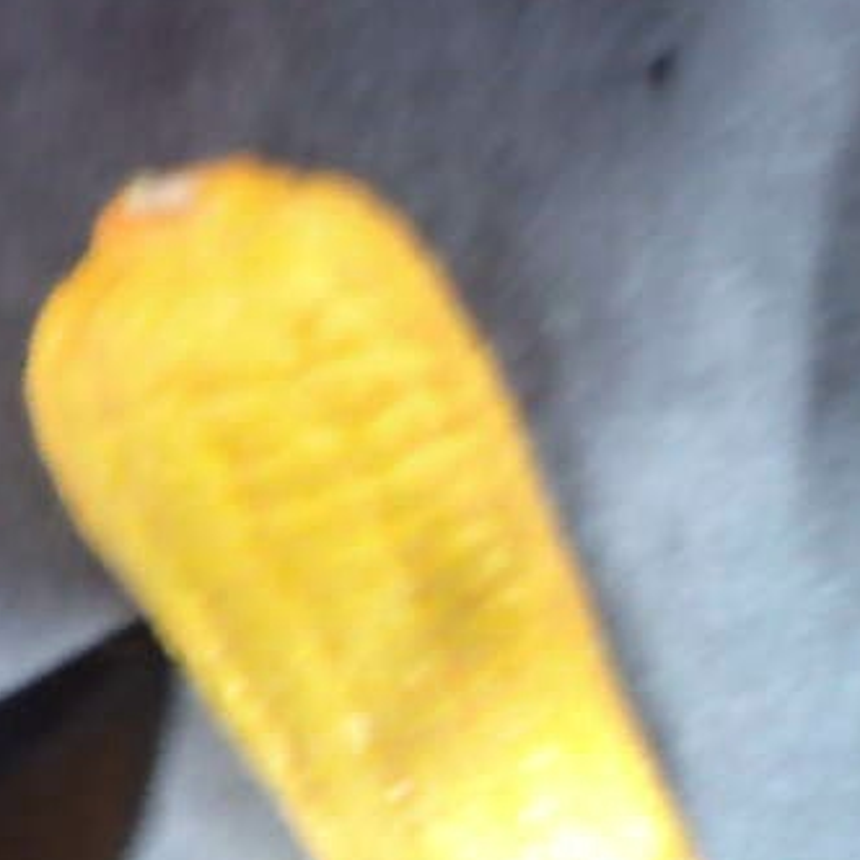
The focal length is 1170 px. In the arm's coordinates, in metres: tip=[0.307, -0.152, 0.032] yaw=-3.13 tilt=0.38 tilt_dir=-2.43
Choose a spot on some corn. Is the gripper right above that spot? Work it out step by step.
Corn: at (361, 612)
Spot straight below the gripper: (483, 585)
Error right in the image ≈ -0.022 m
Error up in the image ≈ 0.010 m (measured parallel to the ground, though from here the point appears below the landing spot)
Image right, in the arm's axes = (cos(yaw), sin(yaw)) = (cos(-3.13), sin(-3.13)) = (-1.000, -0.012)
Image up, in the arm's axes = (-sin(yaw), cos(yaw)) = (0.012, -1.000)
Move = error right × image right + error up × image up = -0.022 × (-1.000, -0.012) + 0.010 × (0.012, -1.000) = (0.022, -0.010) m
Goal = tip + move = (0.307, -0.152) + (0.022, -0.010) = (0.329, -0.162) m
Distance to move = √(0.022² + (-0.010)²) = 0.024 m
Lined up (within 0.02 m)? 0.024 ≥ 0.02, so no
